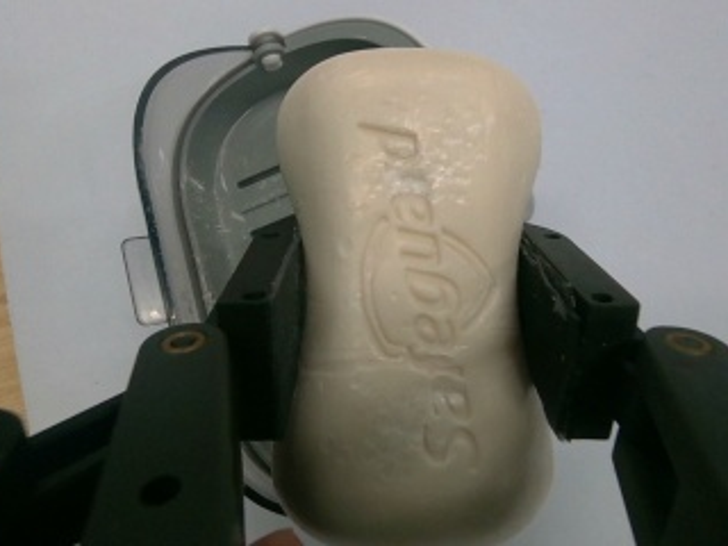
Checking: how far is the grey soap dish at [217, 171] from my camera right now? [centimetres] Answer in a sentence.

Along the camera's viewing axis, the grey soap dish at [217, 171] is 15.2 cm out.

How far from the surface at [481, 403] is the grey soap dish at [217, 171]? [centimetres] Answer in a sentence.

The real-world distance between the grey soap dish at [217, 171] and the surface at [481, 403] is approximately 11.2 cm.

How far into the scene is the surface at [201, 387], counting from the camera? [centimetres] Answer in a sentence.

From where the picture was taken, the surface at [201, 387] is about 6.3 cm away.

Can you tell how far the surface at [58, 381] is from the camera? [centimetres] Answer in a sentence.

From the lens, the surface at [58, 381] is about 16.6 cm away.

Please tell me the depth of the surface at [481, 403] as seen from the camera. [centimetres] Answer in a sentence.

The range from the camera to the surface at [481, 403] is 7.4 cm.

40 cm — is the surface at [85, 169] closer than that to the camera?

Yep.

